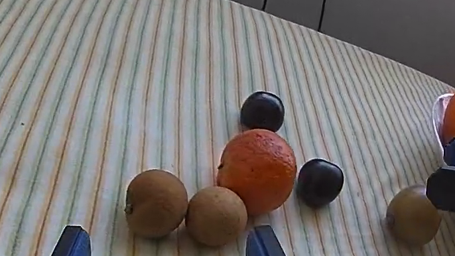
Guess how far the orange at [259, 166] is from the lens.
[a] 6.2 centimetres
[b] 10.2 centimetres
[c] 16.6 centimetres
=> [c]
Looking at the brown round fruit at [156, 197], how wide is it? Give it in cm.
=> 2.4 centimetres
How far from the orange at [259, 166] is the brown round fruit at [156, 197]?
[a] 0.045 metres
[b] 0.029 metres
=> [a]
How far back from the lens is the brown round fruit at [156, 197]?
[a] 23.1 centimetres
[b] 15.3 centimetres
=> [b]
